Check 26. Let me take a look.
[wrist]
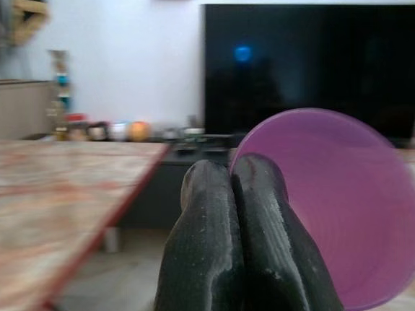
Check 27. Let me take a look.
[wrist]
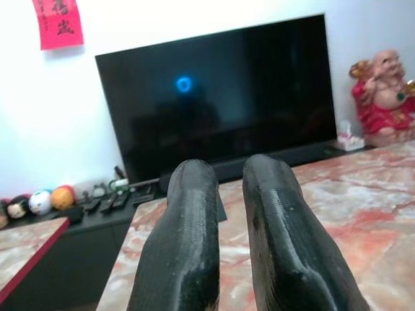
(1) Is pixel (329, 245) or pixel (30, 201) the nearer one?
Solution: pixel (329, 245)
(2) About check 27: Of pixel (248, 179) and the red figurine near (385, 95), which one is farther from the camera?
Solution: the red figurine near (385, 95)
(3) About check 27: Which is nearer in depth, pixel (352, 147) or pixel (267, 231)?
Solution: pixel (267, 231)
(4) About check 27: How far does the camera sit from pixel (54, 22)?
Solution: about 139.8 centimetres
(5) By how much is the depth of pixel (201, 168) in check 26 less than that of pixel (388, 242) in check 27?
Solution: 33.0 centimetres
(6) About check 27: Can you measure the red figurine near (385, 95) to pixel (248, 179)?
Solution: about 156.3 centimetres
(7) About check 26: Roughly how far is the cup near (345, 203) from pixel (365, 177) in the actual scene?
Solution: about 1.6 centimetres
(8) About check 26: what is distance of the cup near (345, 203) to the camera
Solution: about 13.5 centimetres
